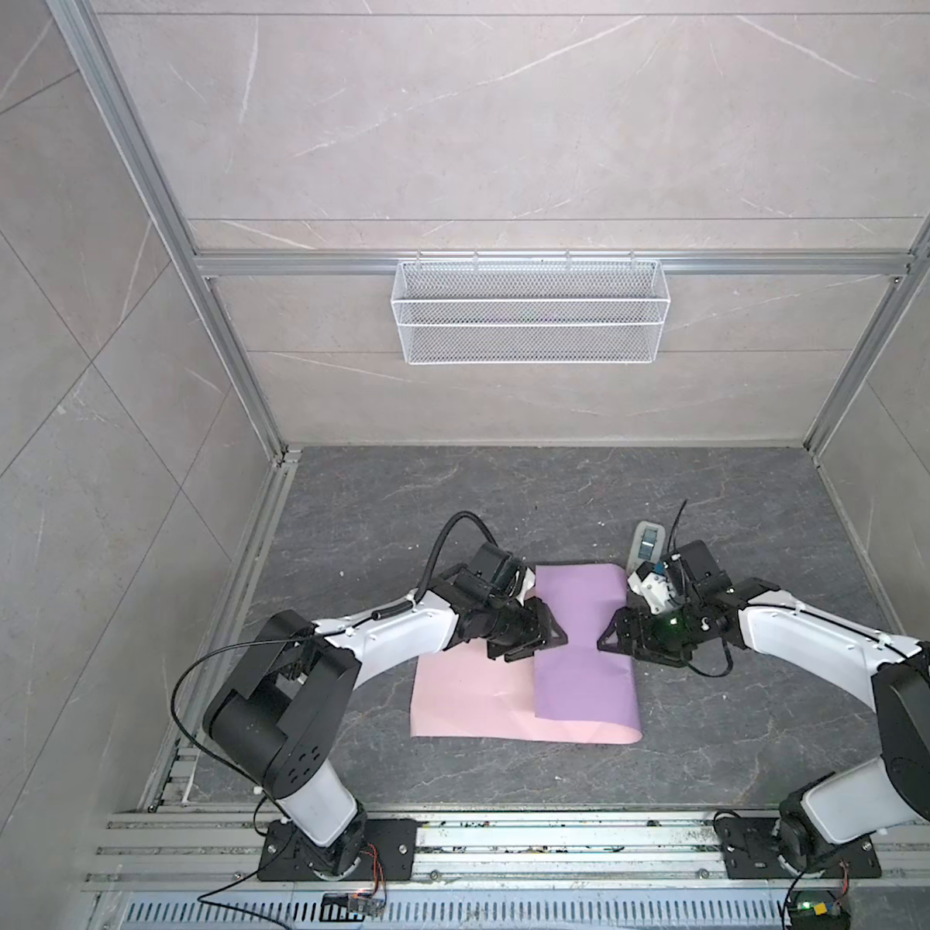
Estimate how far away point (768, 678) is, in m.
0.905
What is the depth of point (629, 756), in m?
0.830
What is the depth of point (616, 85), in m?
0.747
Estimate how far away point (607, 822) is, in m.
0.784
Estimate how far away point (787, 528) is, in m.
1.094
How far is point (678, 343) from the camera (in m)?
1.066
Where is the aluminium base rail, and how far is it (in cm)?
(475, 869), 74.3 cm
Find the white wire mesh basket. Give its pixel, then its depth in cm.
(438, 322), 95.2 cm
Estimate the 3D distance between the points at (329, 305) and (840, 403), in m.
1.013
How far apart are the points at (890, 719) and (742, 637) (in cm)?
19.2
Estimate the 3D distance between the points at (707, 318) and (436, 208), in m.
0.513
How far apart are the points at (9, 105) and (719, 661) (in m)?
1.048
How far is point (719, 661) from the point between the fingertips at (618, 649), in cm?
18.0
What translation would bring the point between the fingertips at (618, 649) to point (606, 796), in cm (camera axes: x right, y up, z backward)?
-3.1, -18.4, 8.3
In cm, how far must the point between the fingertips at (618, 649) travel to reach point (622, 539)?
25.0
